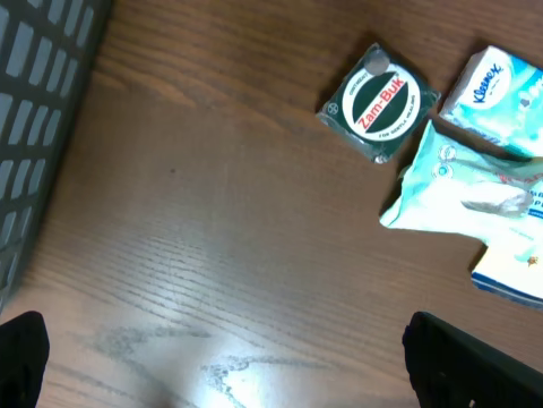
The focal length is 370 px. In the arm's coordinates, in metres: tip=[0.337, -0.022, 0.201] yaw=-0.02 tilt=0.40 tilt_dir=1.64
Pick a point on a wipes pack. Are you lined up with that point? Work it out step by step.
Wipes pack: at (509, 102)
Where the gripper would land: (229, 230)
Error right in the picture: about 0.197 m
Error up in the picture: about 0.098 m
Picture right, in the arm's axes = (cos(yaw), sin(yaw)) = (cos(-0.02), sin(-0.02)) = (1.000, -0.020)
Picture up, in the arm's axes = (-sin(yaw), cos(yaw)) = (0.020, 1.000)
Move = error right * picture right + error up * picture up = 0.197 * (1.000, -0.020) + 0.098 * (0.020, 1.000) = (0.199, 0.094) m
Target = tip + move = (0.337, -0.022) + (0.199, 0.094) = (0.536, 0.072) m
Length of the move = sqrt(0.199^2 + 0.094^2) = 0.220 m
Lined up (within 0.02 m)? 0.220 >= 0.02, so no
